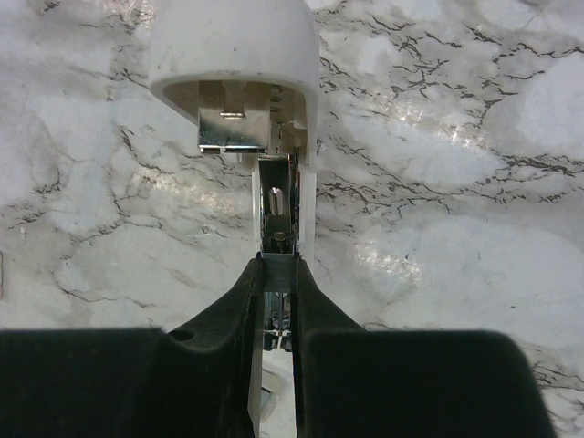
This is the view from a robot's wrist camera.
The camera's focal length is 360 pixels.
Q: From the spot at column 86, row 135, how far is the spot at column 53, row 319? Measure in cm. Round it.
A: 11
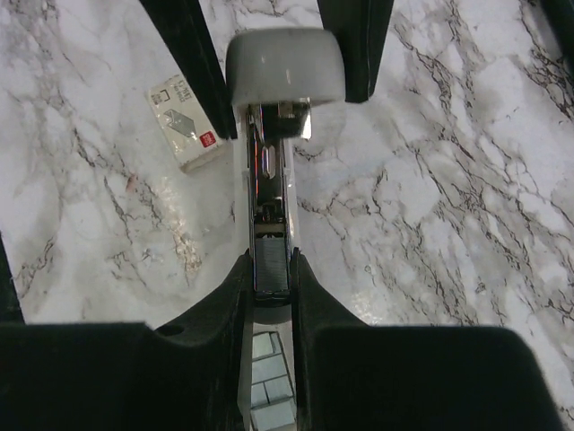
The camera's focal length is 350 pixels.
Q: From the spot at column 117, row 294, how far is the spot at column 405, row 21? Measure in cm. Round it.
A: 26
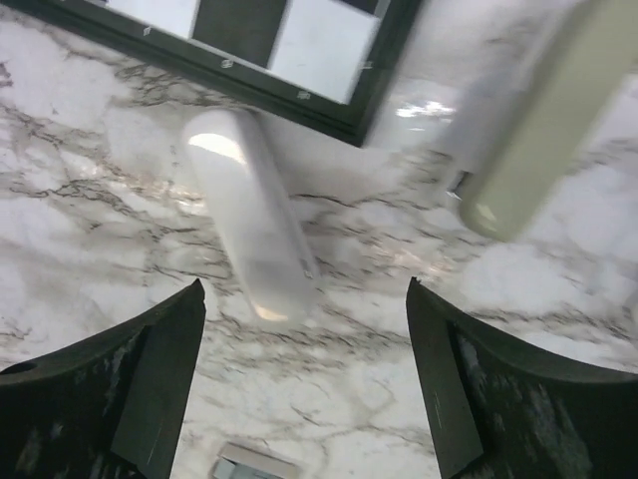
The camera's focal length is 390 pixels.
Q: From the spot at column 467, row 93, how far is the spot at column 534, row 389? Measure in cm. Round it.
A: 16
